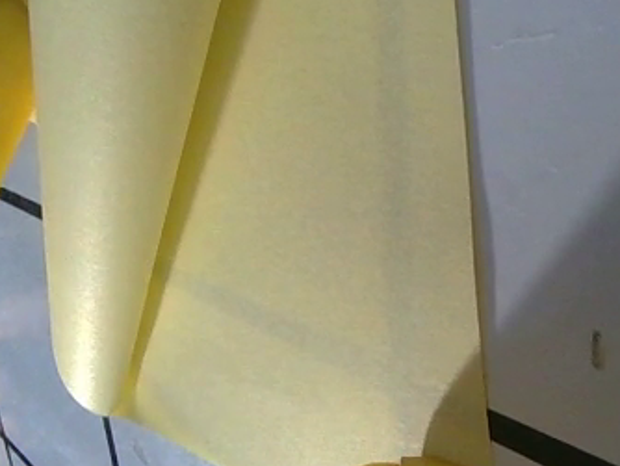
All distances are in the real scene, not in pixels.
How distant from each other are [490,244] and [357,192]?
0.020 m

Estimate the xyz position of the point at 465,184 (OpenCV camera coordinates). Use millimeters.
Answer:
(16, -5, 73)

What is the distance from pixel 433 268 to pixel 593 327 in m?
0.019

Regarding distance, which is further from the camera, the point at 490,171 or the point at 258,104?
the point at 258,104

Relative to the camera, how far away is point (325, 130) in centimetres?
8.7

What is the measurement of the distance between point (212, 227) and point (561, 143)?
6.4cm

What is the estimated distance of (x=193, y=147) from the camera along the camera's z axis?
0.369 feet

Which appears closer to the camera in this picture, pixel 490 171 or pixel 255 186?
pixel 490 171

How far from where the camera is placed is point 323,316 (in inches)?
3.86

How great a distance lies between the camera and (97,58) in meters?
0.093

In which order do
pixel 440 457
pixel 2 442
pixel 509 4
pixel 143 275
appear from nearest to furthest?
pixel 509 4
pixel 440 457
pixel 143 275
pixel 2 442

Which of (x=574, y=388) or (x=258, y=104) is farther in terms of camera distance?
(x=258, y=104)

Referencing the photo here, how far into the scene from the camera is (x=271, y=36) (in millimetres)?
91

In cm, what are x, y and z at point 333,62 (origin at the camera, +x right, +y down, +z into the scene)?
(0.3, -1.9, 8.3)

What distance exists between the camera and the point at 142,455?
6.63 inches

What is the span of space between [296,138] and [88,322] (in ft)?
0.196

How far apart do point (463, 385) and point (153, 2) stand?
0.185ft

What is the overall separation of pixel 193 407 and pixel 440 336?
7.0 centimetres

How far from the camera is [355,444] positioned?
0.101 meters

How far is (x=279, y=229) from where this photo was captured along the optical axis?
0.330 ft

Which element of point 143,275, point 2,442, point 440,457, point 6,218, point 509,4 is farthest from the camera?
point 2,442

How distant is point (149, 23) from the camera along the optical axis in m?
0.088

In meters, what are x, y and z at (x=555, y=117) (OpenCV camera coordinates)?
(0.022, -0.010, 0.063)
